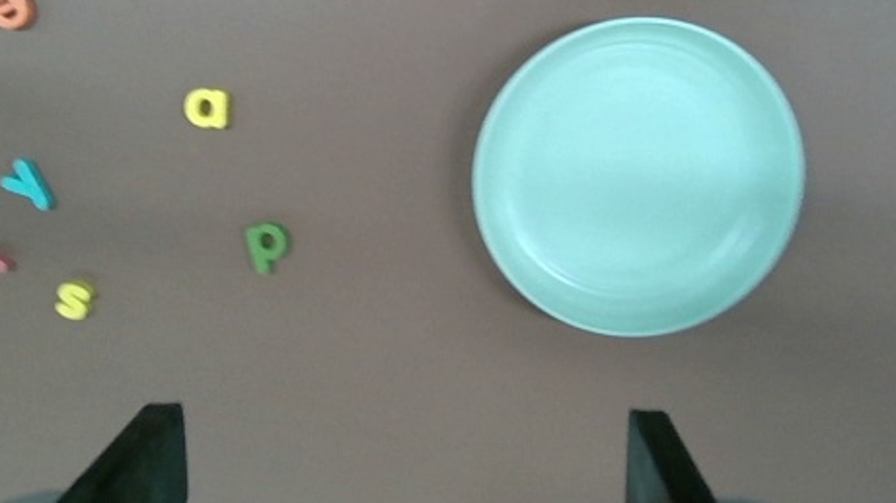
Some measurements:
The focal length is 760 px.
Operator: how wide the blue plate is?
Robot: ~20.0 centimetres
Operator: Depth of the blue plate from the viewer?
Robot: ~47.8 centimetres
